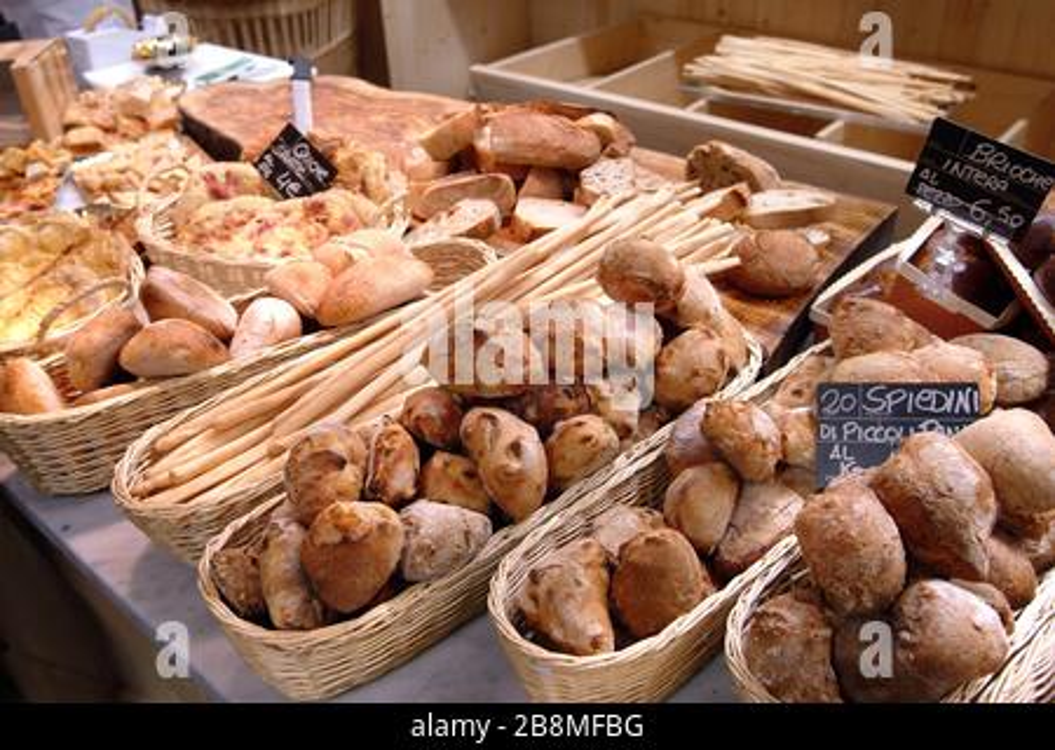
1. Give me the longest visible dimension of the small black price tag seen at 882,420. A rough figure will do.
approx. 11 centimetres
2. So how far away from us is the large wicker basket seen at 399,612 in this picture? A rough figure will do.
approx. 93 centimetres
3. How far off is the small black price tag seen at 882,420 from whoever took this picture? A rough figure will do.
approx. 94 centimetres
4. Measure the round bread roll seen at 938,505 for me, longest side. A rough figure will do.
approx. 9 centimetres
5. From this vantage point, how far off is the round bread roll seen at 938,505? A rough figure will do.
approx. 83 centimetres
